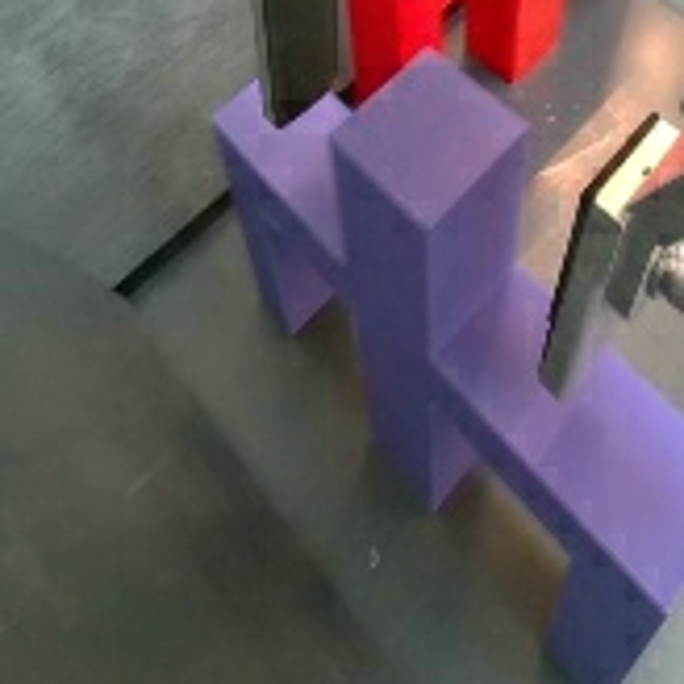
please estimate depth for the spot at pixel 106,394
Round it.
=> It's 8 inches away.
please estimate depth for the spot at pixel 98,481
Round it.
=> It's 7 inches away.
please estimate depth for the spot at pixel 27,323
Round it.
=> It's 8 inches away.
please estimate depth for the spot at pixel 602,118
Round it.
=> It's 11 inches away.
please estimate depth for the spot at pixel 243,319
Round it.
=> It's 10 inches away.
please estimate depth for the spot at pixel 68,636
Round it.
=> It's 5 inches away.
